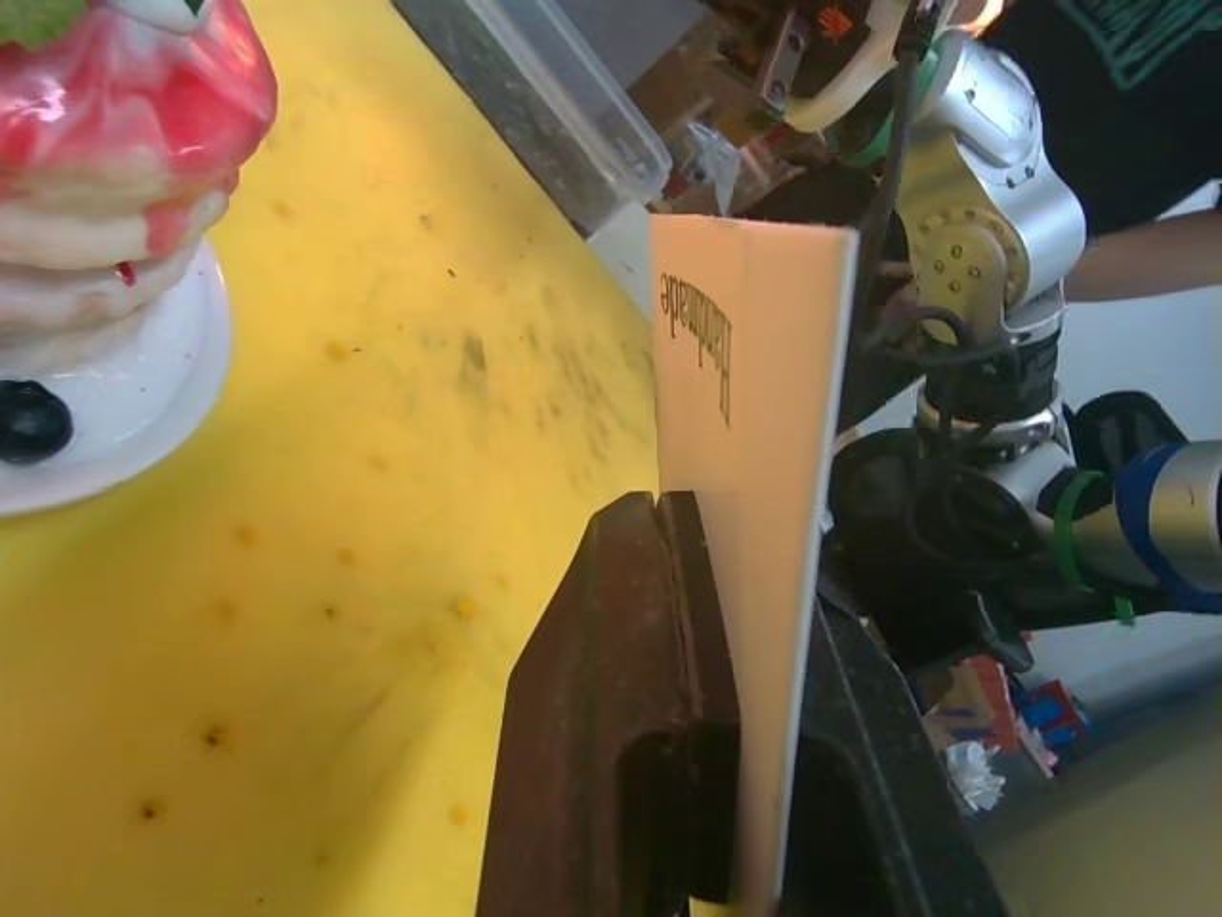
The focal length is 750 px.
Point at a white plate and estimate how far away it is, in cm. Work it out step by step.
Pixel: (146, 396)
Opposite edges: (90, 361), (164, 456)
Span in the image = √((164 − 90)² + (456 − 361)²) = 120 px
Real span ≈ 2.2 cm
Distance = focal length × real span ÷ span in the image = 750 × 2.2 ÷ 120 = 13.8 cm
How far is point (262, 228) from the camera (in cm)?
21.1
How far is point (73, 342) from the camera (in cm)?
12.8
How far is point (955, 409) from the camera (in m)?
0.379
